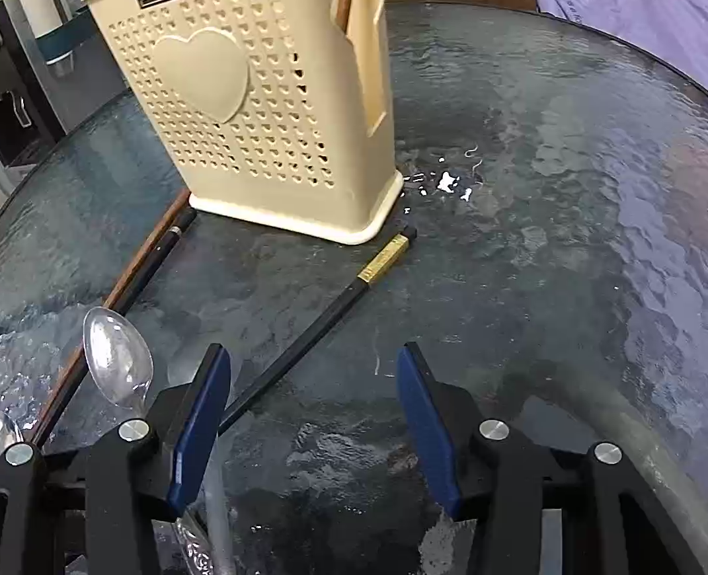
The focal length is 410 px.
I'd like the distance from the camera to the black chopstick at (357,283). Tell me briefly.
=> Depth: 192 mm.
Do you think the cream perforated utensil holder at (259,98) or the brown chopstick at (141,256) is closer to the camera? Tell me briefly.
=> That would be the cream perforated utensil holder.
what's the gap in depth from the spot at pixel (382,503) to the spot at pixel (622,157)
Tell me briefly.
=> Depth difference is 93 mm.
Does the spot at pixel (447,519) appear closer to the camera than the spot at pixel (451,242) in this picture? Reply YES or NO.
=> YES
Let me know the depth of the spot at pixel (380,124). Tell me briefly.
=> Close to 185 mm.
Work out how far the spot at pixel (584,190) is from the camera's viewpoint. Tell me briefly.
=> It's roughly 216 mm from the lens.
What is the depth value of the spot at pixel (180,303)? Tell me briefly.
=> I'd estimate 206 mm.
